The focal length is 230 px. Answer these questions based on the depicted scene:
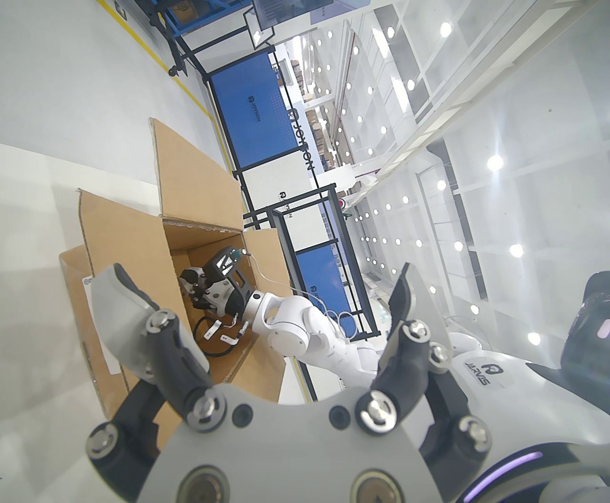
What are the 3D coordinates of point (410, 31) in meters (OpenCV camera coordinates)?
(2.115, -3.975, 3.731)

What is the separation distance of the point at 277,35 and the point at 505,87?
3.78 meters

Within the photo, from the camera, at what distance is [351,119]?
5912 millimetres

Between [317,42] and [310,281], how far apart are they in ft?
17.29

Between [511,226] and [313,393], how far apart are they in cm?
437.1

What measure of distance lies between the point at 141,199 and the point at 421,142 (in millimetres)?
5700

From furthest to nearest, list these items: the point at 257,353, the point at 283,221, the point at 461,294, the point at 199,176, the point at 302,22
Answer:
the point at 461,294, the point at 302,22, the point at 283,221, the point at 257,353, the point at 199,176

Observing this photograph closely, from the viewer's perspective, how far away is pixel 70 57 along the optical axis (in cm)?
113.3

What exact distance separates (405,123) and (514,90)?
1.79 meters

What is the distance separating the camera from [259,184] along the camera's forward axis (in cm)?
329.4

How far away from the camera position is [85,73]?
4.015 feet

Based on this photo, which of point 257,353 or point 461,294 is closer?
point 257,353

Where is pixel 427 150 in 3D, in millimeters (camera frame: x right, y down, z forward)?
(2989, -2311, 4874)

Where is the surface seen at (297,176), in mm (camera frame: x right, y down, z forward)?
(81, -1125, 3218)

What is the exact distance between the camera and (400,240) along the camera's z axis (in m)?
6.34

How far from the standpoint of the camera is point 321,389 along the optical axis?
130.79 inches

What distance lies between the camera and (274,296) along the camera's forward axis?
456 millimetres

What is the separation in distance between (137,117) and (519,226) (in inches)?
215.67

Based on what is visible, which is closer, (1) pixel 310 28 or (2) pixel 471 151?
(1) pixel 310 28

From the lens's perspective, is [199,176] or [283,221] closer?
[199,176]

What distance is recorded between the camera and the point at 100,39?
1.41 metres

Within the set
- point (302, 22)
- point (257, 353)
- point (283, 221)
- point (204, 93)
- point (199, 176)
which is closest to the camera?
point (199, 176)

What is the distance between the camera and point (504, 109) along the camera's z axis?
3491mm
